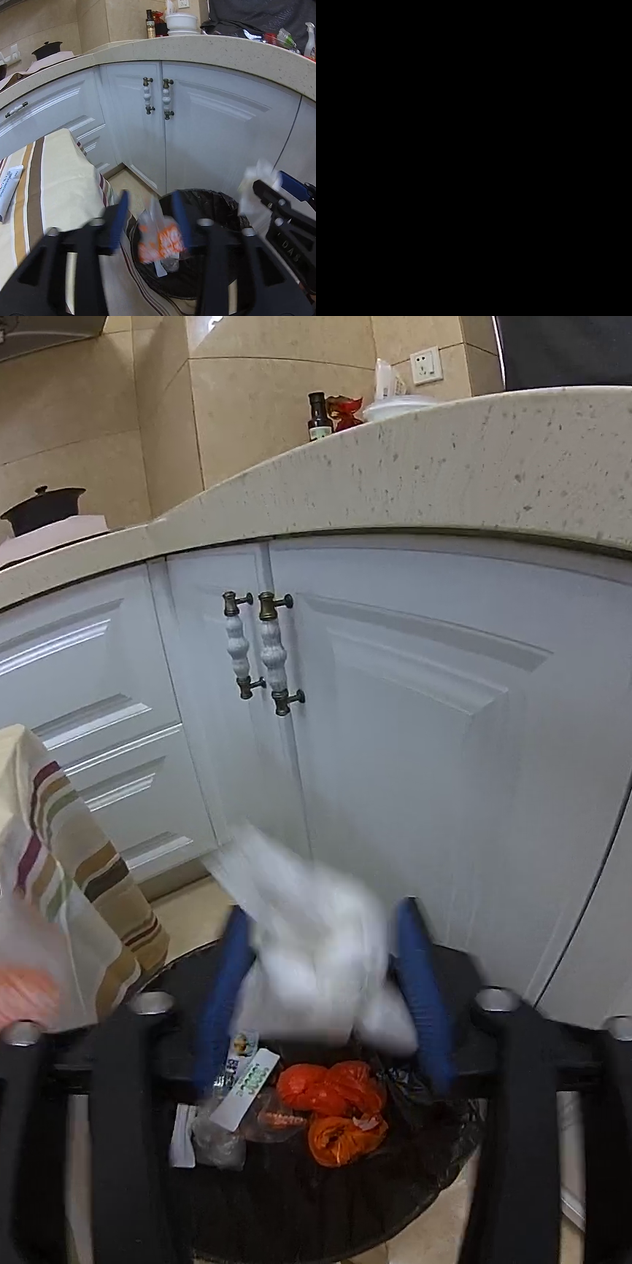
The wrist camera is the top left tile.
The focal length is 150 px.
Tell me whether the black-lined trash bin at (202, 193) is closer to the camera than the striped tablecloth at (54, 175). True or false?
false
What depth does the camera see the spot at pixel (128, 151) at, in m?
0.803 m
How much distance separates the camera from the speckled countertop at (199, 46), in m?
0.216 m
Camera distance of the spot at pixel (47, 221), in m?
0.137 m
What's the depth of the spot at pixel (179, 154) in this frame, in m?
0.486 m
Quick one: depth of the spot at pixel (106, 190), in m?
0.244 m
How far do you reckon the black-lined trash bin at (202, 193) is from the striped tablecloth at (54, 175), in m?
0.331 m
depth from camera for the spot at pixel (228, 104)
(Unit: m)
0.276 m
